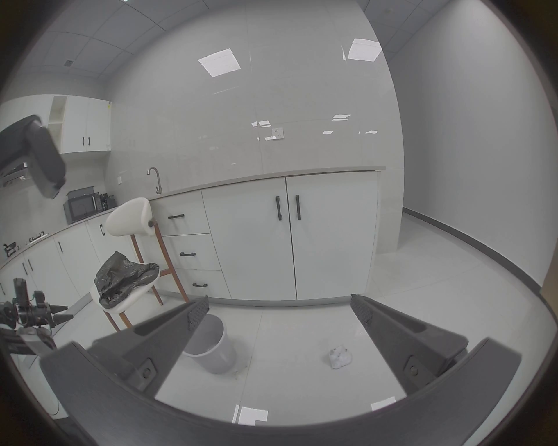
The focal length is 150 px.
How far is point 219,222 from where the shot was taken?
67.9 cm

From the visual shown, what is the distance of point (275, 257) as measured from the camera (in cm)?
71.0

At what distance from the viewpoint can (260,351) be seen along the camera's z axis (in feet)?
1.974

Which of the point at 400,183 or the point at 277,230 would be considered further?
the point at 400,183

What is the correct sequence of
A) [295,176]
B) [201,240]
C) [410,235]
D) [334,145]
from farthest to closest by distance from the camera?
[410,235], [334,145], [201,240], [295,176]

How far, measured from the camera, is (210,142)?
3.541ft

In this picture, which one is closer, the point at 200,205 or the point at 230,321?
the point at 200,205

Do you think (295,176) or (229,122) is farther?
(229,122)

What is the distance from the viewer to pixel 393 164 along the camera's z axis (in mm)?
1002

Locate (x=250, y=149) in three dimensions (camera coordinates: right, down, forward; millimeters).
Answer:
(-214, -571, 1083)

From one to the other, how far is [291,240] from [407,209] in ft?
9.504

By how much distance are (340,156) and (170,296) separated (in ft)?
5.721

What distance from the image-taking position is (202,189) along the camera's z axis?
63.3 cm

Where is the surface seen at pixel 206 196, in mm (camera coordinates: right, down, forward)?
(-327, -125, 644)

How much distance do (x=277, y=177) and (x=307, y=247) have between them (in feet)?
1.100

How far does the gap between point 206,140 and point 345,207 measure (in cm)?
117.5

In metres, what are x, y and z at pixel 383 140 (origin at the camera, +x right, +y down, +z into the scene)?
(0.833, -0.655, 0.952)

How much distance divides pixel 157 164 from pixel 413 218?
3.642 meters

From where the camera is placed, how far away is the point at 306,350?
584 mm

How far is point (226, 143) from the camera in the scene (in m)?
1.078

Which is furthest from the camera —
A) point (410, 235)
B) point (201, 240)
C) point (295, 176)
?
point (410, 235)

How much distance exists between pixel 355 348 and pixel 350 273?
0.376 meters

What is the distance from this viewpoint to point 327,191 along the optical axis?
0.587m
